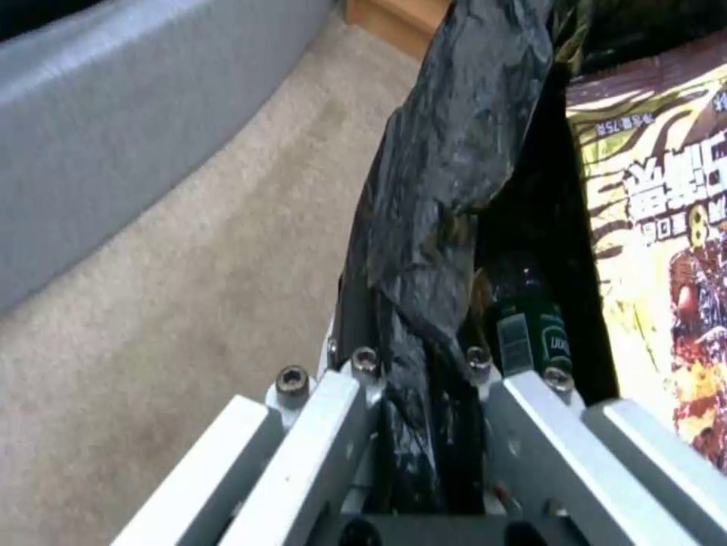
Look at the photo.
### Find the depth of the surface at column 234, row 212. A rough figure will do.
526 millimeters.

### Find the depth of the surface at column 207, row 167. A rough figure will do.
551 millimeters.

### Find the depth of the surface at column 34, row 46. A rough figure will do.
343 millimeters.

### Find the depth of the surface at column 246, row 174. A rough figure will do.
558 millimeters.

